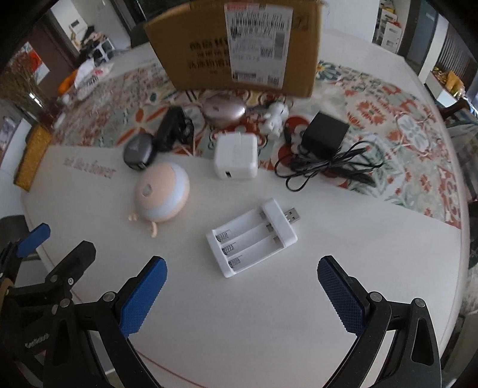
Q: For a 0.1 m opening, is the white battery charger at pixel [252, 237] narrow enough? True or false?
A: True
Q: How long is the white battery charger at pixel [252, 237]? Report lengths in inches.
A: About 3.6 in.
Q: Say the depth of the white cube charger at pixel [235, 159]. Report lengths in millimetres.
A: Close to 177 mm.
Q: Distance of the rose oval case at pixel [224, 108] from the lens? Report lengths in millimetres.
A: Estimated at 204 mm.
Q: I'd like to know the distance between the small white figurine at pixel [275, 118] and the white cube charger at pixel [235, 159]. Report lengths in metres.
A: Somewhere around 0.074 m.
